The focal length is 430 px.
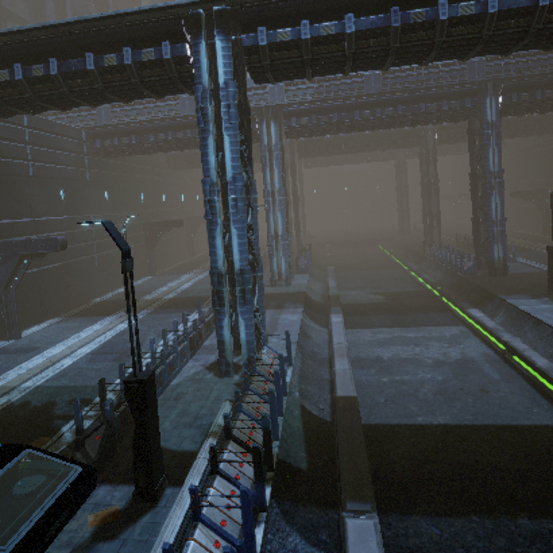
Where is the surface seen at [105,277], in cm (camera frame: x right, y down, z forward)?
(-1275, -10, 3157)

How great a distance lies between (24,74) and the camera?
13700 millimetres

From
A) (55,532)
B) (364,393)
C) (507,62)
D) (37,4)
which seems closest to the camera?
(55,532)

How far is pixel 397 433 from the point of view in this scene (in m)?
13.1

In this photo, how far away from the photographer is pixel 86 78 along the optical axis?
13.8 m

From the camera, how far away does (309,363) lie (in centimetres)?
1761

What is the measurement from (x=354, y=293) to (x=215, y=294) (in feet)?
60.7

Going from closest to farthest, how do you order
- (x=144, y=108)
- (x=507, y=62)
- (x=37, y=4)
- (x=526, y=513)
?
(x=526, y=513), (x=507, y=62), (x=144, y=108), (x=37, y=4)

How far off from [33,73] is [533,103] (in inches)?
1071

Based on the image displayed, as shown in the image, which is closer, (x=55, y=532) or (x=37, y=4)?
(x=55, y=532)

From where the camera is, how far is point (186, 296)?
28871mm

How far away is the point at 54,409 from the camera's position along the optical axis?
13337 millimetres

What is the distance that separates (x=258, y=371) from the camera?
13205 millimetres

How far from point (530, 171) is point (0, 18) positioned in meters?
59.6

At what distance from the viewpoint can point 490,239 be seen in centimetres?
2757

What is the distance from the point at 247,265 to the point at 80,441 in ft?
22.1

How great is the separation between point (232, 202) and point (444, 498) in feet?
31.2

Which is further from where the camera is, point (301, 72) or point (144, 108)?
point (144, 108)

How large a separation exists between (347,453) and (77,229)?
77.2 ft

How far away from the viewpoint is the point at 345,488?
9.73 metres

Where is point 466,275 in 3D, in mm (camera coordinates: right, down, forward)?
(12246, -257, 29084)

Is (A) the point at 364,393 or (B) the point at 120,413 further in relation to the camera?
(A) the point at 364,393

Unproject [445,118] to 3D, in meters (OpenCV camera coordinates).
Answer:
(10.70, -10.21, 27.12)
